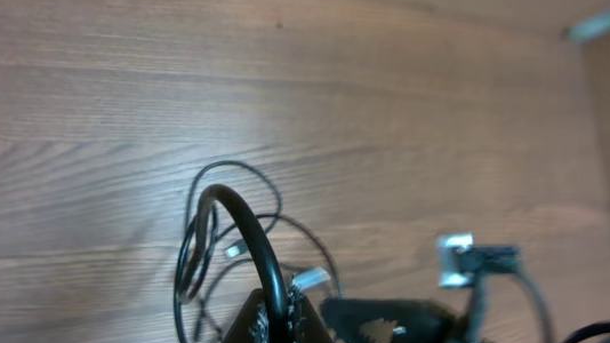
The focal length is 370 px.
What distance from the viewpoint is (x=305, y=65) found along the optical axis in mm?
559

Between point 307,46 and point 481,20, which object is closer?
point 307,46

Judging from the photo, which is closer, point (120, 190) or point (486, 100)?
point (120, 190)

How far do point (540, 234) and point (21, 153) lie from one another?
2.776ft

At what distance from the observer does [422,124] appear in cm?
64.1

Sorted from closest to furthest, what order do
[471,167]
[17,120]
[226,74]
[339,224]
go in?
[17,120] → [226,74] → [339,224] → [471,167]

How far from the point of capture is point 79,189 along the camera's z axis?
404 millimetres

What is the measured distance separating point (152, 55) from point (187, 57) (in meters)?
0.04

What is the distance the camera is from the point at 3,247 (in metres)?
0.36

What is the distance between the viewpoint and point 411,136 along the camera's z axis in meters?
0.63

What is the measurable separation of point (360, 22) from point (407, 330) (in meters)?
0.50

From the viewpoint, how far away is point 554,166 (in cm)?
77.7

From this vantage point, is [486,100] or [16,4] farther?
[486,100]

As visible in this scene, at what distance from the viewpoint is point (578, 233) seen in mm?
778

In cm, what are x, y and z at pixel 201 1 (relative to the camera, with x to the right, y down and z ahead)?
(-14.2, -23.3, 50.4)

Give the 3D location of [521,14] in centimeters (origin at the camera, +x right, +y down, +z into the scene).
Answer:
(42.6, -31.0, 75.6)

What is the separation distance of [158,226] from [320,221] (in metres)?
0.22

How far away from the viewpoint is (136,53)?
45.5 cm

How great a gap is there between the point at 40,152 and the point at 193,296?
239mm

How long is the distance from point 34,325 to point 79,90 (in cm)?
26.2

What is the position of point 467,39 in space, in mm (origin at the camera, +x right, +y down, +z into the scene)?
(309, -251, 725)

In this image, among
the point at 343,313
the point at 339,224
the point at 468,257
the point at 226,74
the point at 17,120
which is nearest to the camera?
the point at 468,257

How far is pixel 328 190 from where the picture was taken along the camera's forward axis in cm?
54.2
